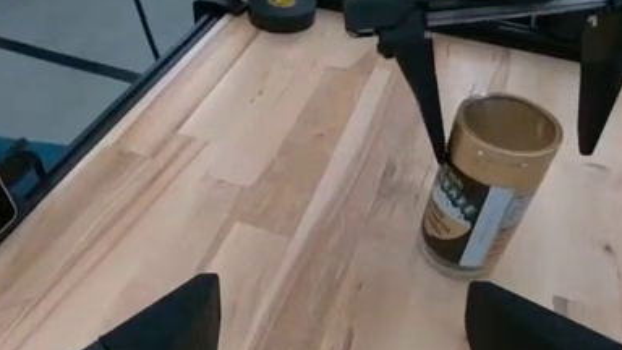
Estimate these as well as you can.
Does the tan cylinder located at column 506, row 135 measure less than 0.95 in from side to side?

No.

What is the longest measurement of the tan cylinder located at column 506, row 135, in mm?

About 119 mm.

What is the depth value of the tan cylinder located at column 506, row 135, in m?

About 0.311 m.

